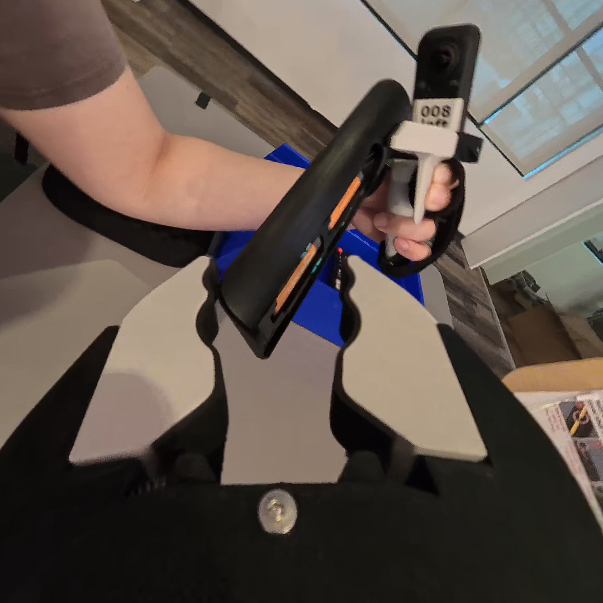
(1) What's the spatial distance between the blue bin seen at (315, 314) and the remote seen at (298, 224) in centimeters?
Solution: 30.5 cm
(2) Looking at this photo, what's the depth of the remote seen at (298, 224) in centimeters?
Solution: 13.4 cm
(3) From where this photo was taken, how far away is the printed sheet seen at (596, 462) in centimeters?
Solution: 38.1 cm
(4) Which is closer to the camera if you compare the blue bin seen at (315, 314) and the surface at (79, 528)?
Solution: the surface at (79, 528)
